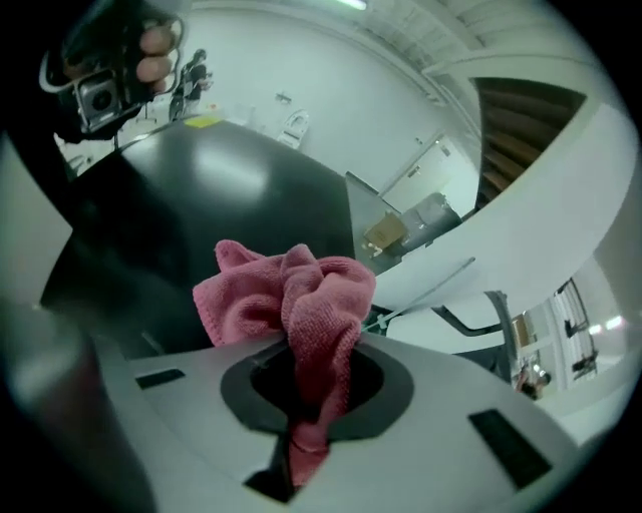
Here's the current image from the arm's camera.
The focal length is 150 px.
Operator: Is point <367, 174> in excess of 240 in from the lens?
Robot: nope
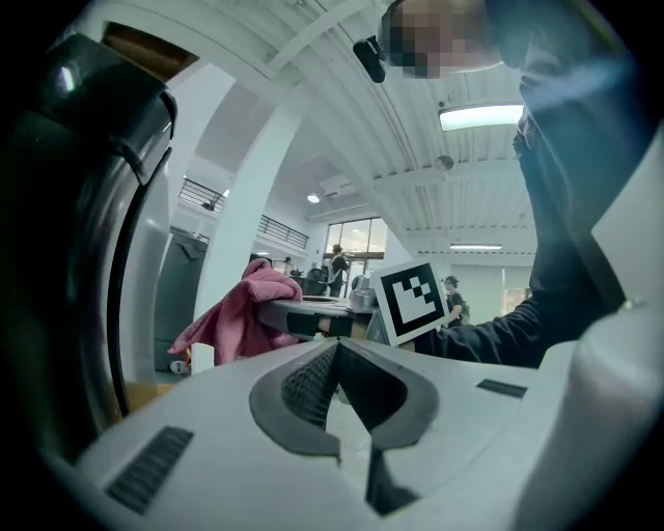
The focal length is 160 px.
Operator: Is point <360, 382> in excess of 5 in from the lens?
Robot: nope
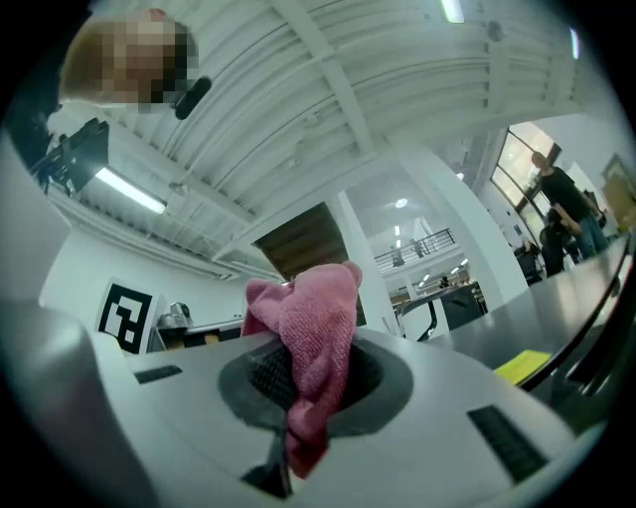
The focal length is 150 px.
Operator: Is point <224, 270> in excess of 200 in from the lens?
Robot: nope
